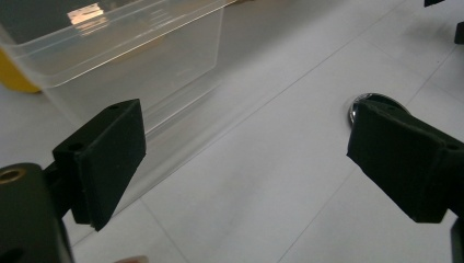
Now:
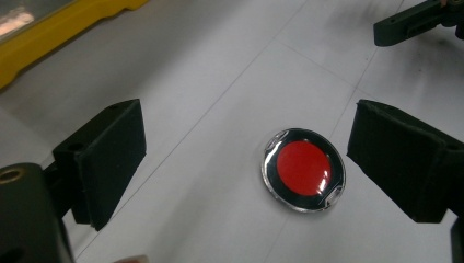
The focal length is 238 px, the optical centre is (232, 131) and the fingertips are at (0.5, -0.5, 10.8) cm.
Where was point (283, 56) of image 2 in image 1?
[366, 48]
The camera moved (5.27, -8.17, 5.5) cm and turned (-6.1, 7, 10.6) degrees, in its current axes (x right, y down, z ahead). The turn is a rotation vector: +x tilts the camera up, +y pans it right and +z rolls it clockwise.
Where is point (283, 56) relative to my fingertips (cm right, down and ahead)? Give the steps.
Match in image 1: (366, 48)
Lens distortion: small
Without the rotation = (366, 48) rotated by (6.1, -7, -10.6) degrees = (316, 3)
Parallax in y = 3 − 56 = -53 px
Pixels from centre = 3 − 131 = -128 px
Depth = (focal length × move down − pixels from centre × move ahead) / parallax = (238 × (-8.17) − (-128) × 5.5) / (-53) = (-1944.46 − (-704)) / (-53) = -1240.46 / (-53) = 23.4 cm
Right of the camera = (x − centre x) × depth / focal length = (283 − 232) × 23.4 / 238 = 5.0 cm
Down from the camera = (y − centre y) × depth / focal length = (56 − 131) × 23.4 / 238 = -7.4 cm
From the fingertips = (right, down, depth) − fingertips = (5.0, -7.4, 23.4) − (0.5, -0.5, 10.8) = (4.5, -6.9, 12.6) cm
Is that point where the fingertips would close? no
